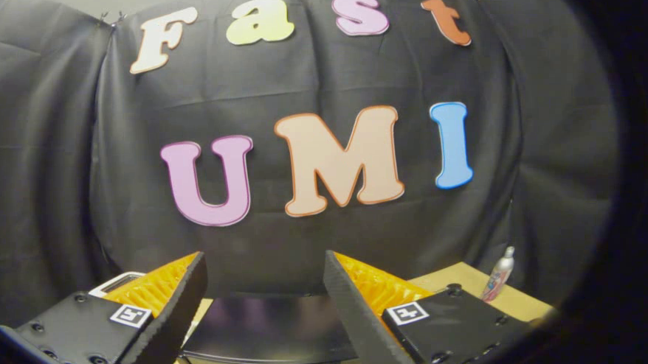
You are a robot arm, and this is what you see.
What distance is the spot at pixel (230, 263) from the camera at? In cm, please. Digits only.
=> 67.1
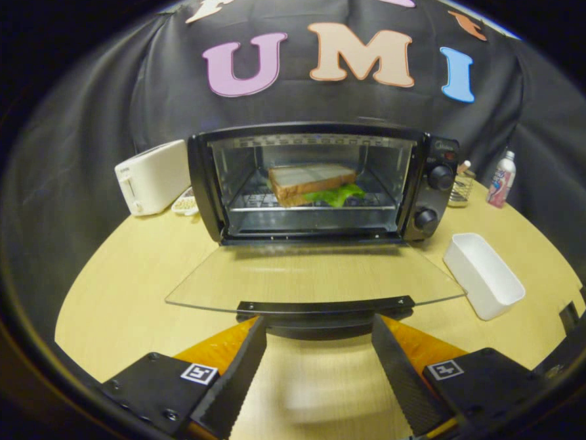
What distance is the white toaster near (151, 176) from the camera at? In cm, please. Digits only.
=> 41.3
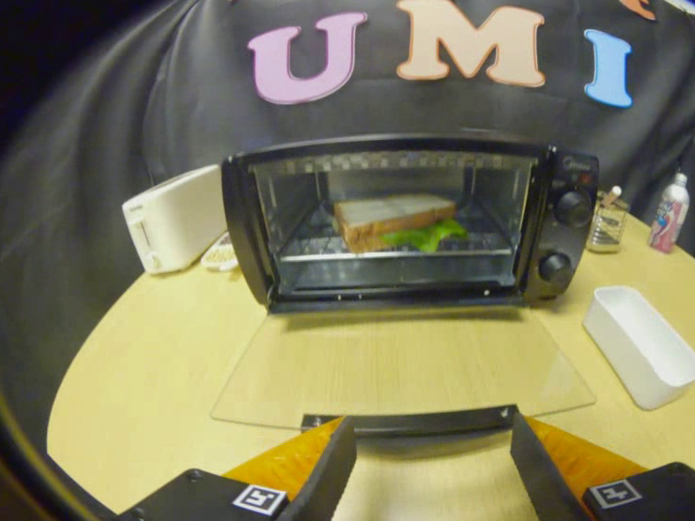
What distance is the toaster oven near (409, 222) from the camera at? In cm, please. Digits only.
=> 30.1
